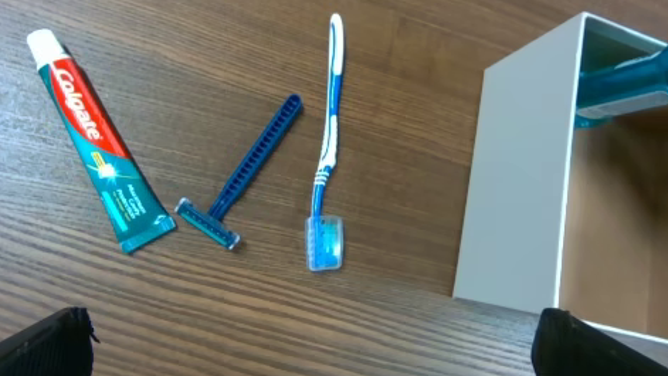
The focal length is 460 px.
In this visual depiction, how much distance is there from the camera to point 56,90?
26.8cm

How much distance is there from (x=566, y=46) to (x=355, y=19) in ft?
0.490

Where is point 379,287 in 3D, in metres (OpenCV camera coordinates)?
(0.031, 0.069, 0.328)

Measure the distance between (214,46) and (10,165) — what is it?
5.88 inches

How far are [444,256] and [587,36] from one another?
176 mm

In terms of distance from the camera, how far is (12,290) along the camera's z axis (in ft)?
0.861

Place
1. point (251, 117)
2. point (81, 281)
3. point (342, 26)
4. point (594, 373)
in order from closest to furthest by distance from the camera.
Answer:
point (594, 373), point (81, 281), point (251, 117), point (342, 26)

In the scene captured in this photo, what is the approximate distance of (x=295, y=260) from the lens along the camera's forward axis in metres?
0.314

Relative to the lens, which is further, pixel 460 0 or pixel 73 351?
pixel 460 0

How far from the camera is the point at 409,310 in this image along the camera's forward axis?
33.3 cm

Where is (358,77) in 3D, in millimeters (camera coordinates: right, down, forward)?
(18, -83, 345)

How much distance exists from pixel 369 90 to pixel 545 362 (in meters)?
0.275

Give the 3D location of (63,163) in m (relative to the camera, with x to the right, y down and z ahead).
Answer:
(-0.169, -0.015, 0.278)

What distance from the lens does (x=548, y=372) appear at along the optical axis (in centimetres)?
9.3

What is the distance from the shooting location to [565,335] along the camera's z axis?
87 mm

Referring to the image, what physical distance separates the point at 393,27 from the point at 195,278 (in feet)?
0.780

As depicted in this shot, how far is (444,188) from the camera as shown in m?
0.353

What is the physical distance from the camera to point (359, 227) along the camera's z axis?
1.081ft

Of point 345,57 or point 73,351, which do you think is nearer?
point 73,351

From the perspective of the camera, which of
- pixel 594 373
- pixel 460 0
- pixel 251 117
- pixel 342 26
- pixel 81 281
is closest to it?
pixel 594 373

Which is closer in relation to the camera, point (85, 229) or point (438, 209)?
point (85, 229)

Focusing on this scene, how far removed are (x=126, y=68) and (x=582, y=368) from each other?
302 mm

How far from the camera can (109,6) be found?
29.8cm
